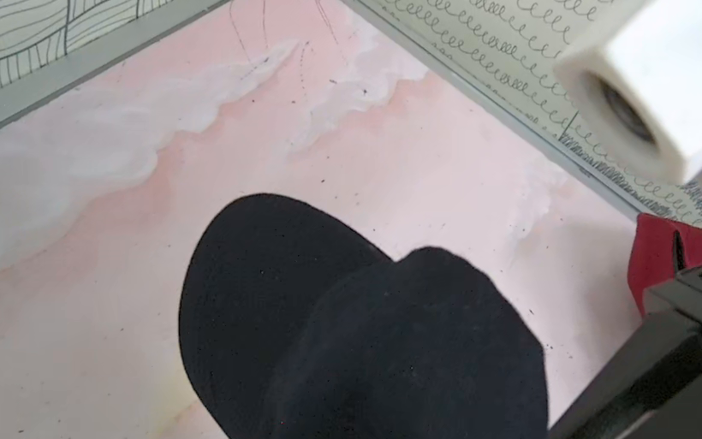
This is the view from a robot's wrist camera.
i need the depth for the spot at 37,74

48.6 cm

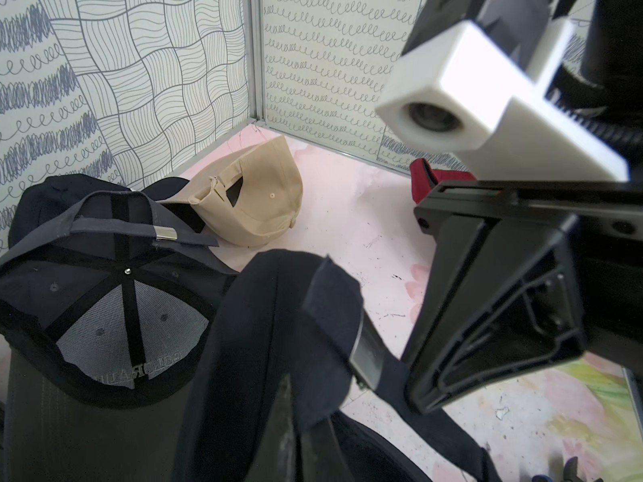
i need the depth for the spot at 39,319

23.8 cm

